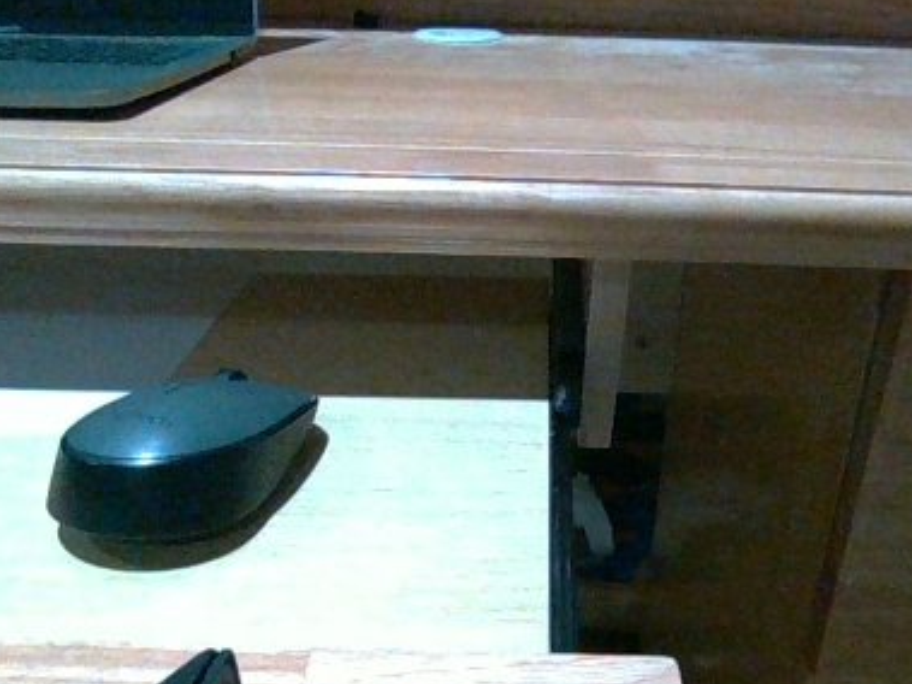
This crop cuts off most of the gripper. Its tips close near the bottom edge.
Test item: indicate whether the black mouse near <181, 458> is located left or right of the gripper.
Left!
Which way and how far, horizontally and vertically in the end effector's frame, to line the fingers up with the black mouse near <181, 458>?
The gripper should go 103 millimeters to the left and 60 millimeters down.
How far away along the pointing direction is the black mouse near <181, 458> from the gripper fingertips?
151 millimeters or so.
